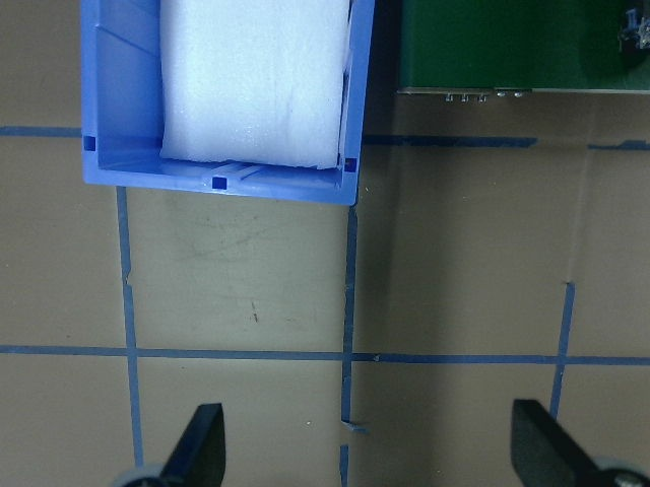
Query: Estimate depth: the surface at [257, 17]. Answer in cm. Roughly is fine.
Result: 42
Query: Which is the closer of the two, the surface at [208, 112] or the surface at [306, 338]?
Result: surface at [208, 112]
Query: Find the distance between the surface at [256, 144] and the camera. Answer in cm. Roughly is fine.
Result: 44
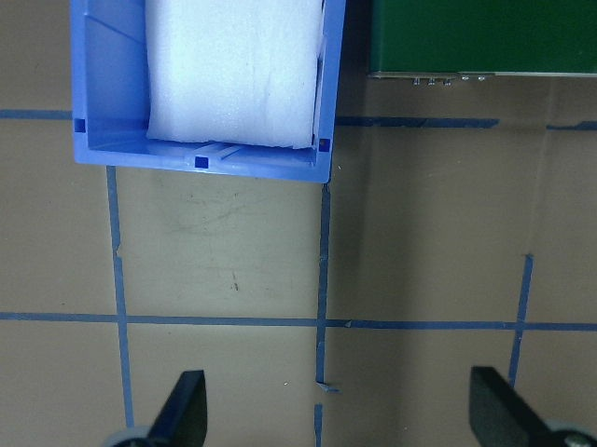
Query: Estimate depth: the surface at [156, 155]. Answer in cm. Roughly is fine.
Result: 34
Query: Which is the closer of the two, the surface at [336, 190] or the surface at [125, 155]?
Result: surface at [125, 155]
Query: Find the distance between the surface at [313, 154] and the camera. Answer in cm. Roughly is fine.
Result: 36
